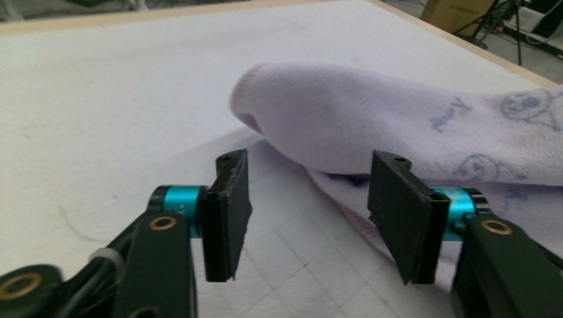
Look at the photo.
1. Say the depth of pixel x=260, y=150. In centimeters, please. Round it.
19 centimeters.
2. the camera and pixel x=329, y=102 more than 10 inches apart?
No.
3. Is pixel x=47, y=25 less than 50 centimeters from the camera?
Yes.
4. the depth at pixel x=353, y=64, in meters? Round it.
0.30 meters.
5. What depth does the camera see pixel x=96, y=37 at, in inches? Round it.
10 inches.
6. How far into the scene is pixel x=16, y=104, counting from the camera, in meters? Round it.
0.18 meters.
